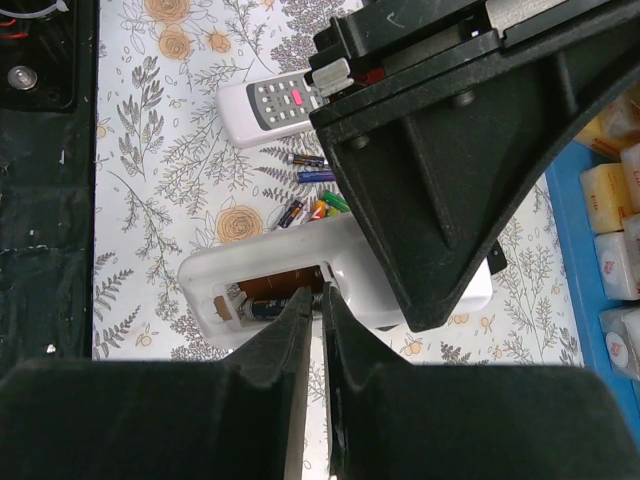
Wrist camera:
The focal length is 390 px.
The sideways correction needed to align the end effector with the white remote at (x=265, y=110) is 4.7 centimetres to the left.
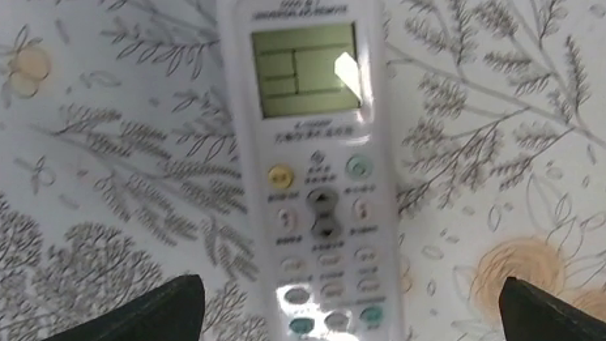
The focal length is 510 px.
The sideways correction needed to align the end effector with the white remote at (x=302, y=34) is 1.5 centimetres to the left.
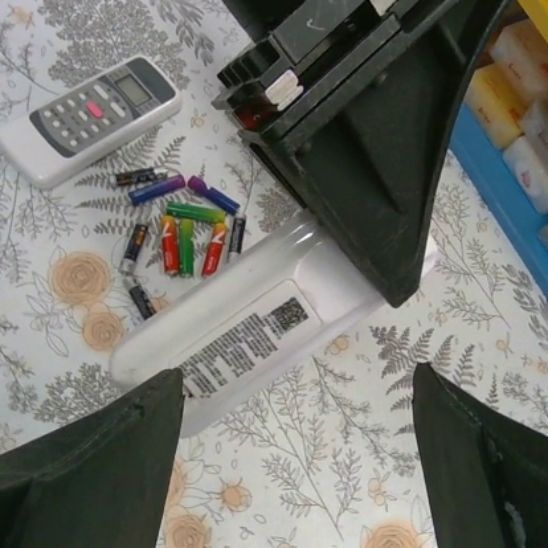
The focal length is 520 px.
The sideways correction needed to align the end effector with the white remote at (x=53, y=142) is 17.7 centimetres to the left.
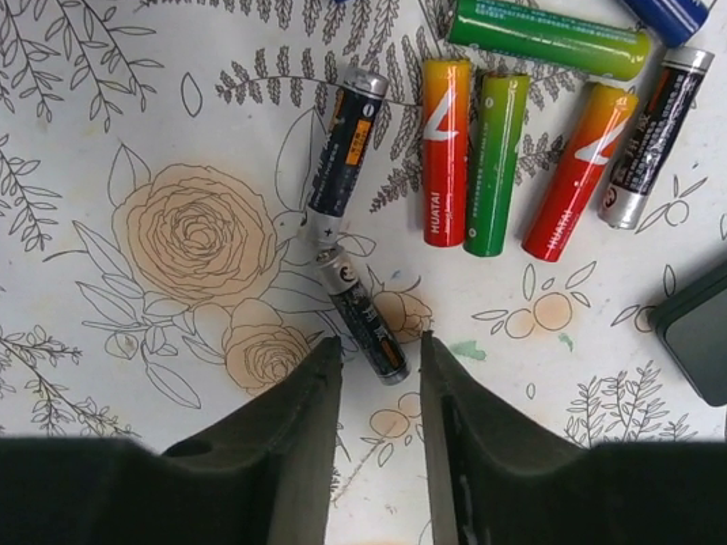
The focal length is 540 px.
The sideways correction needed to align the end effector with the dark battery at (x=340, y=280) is 1.0 centimetres to the left.
